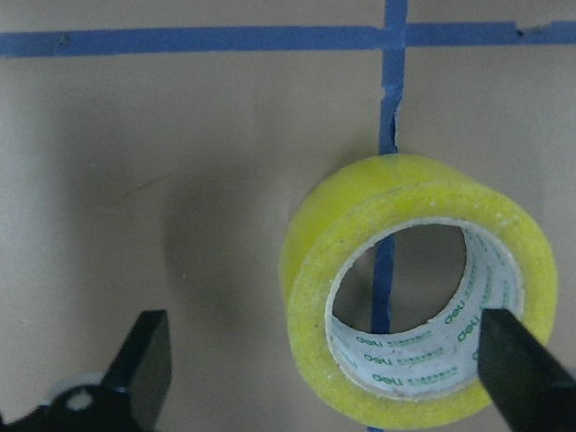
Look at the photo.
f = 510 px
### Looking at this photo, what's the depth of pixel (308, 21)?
roughly 20.9 cm

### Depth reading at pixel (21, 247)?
roughly 23.1 cm

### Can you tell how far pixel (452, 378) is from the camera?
roughly 22.4 cm

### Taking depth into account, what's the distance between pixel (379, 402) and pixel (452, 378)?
roughly 3.4 cm

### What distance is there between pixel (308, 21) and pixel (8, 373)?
roughly 21.7 cm

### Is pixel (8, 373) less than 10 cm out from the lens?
no

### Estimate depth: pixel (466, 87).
roughly 22.3 cm

